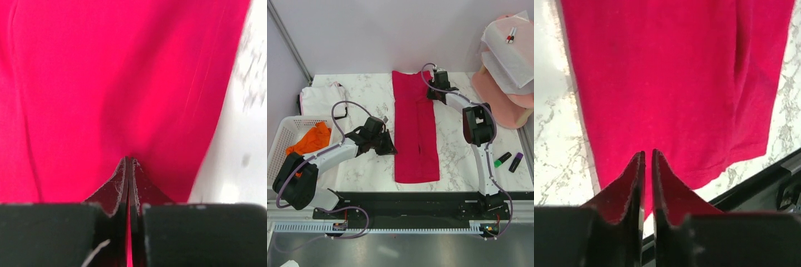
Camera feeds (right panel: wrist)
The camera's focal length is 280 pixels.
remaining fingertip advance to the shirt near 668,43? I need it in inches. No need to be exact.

I'd say 4 inches.

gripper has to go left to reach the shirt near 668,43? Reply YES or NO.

NO

